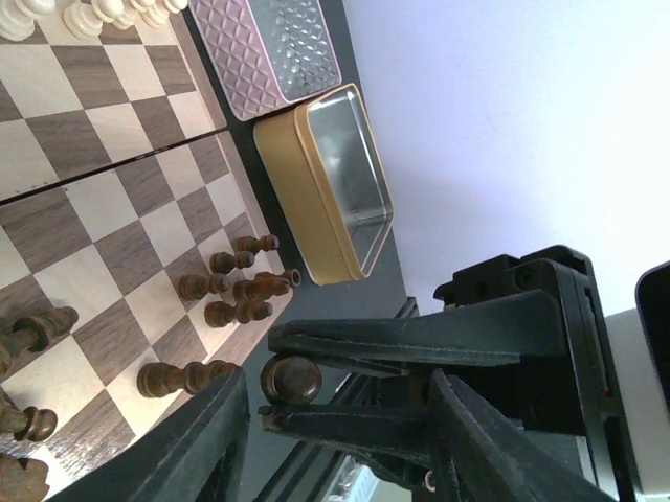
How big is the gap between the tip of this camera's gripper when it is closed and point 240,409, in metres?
0.029

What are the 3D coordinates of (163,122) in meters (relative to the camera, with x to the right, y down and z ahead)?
(-0.103, -0.078, 0.243)

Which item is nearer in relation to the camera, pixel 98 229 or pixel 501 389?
pixel 501 389

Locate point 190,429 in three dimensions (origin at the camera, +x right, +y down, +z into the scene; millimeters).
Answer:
(-23, 28, 65)

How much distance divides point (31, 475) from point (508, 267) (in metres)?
0.184

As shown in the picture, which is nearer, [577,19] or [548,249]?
[548,249]

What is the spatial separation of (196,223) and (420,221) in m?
0.573

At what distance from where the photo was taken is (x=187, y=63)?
0.890 ft

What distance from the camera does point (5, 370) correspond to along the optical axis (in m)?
0.135

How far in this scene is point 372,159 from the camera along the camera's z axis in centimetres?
53.9

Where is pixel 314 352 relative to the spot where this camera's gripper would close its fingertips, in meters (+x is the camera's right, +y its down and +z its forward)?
(-0.006, -0.009, 0.005)

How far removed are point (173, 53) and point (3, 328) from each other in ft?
0.624

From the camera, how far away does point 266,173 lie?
0.387 meters

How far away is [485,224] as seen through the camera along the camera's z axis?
0.737m

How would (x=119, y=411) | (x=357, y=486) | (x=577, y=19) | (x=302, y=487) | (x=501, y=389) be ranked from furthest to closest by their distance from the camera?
(x=577, y=19) → (x=357, y=486) → (x=302, y=487) → (x=119, y=411) → (x=501, y=389)

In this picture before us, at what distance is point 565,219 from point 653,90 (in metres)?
0.224

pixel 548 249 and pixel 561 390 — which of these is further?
pixel 548 249

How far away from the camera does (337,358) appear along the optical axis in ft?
0.378

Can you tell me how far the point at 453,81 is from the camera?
28.00 inches

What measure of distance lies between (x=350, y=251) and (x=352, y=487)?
0.834ft

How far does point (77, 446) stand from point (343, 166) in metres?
0.437

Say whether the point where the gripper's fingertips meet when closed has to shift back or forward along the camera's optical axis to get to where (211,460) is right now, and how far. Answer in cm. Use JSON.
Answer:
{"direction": "back", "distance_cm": 3.8}

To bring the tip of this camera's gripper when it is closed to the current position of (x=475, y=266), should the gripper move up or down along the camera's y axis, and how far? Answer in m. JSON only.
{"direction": "up", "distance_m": 0.028}

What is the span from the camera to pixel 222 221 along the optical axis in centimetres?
27.8

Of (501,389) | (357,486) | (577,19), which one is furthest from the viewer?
(577,19)

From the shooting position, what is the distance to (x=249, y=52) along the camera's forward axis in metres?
0.324

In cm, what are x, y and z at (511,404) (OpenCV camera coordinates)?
(5.4, 4.6, 12.5)
